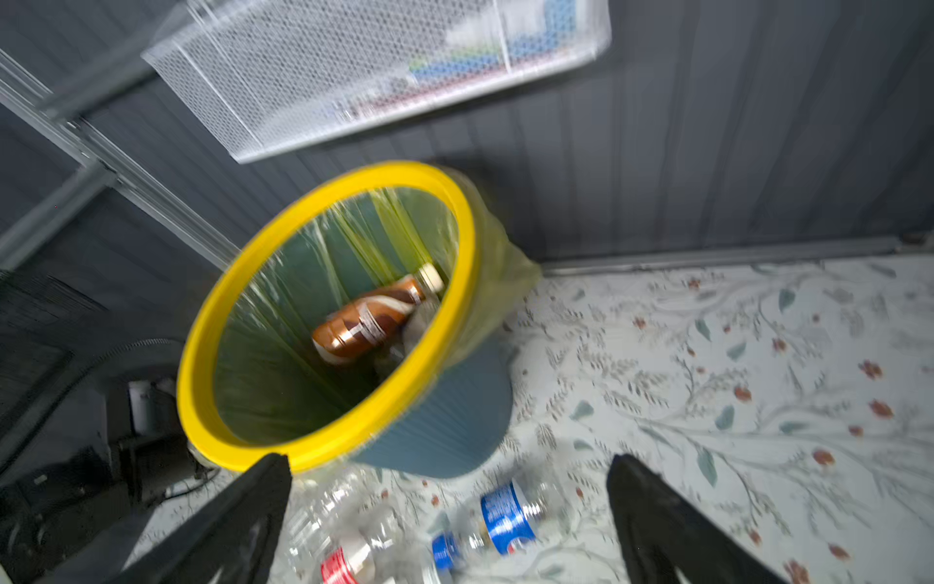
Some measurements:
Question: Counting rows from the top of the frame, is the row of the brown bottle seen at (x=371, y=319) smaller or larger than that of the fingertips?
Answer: smaller

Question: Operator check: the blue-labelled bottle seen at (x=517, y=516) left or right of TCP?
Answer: right

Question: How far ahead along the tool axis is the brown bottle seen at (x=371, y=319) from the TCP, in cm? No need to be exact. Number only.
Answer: 26

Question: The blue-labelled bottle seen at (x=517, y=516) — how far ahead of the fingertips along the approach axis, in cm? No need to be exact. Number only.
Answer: 14

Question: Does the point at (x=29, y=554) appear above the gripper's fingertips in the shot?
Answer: no

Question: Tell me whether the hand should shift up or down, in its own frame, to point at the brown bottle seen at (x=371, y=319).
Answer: down

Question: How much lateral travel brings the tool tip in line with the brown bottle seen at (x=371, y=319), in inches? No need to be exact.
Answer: 3 to the left

